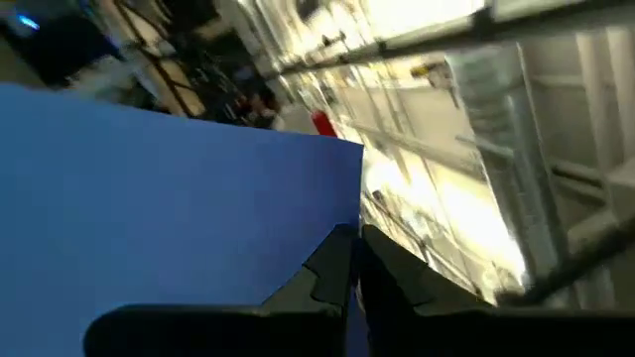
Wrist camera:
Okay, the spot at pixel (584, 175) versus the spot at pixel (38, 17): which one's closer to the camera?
spot at pixel (584, 175)
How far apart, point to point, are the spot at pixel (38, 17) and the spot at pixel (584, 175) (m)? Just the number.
3.03
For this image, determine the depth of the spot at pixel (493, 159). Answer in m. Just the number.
1.53
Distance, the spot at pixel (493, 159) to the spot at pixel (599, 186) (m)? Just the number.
0.42
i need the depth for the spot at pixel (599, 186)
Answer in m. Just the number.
1.21
